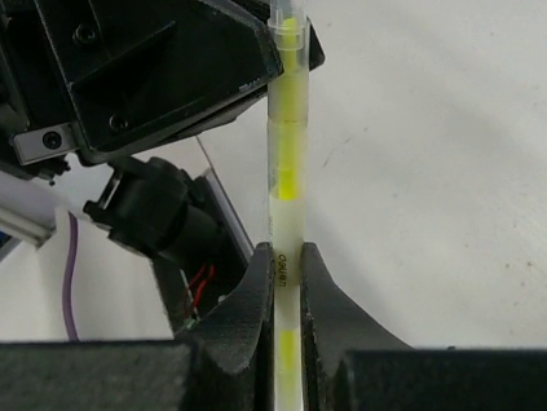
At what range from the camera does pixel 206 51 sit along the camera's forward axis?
0.422 ft

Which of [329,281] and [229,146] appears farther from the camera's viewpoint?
[229,146]

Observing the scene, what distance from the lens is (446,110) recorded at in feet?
1.56

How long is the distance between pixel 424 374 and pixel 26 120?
16.6 cm

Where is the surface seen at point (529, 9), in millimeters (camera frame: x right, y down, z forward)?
(246, -189, 469)

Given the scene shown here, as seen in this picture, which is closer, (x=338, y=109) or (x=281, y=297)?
(x=281, y=297)

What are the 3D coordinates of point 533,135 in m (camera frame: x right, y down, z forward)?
(0.217, -0.059, 0.412)

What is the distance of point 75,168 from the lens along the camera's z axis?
448 mm

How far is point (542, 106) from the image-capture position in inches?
16.46

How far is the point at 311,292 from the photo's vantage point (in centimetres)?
10.9

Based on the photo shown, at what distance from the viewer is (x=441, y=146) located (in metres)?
0.46

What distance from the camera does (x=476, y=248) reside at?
39.9cm

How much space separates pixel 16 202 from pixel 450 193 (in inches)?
24.72

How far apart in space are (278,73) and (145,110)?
0.06 metres

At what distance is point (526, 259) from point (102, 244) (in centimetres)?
53.4

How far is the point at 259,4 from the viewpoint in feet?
0.42

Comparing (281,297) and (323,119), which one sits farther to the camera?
(323,119)
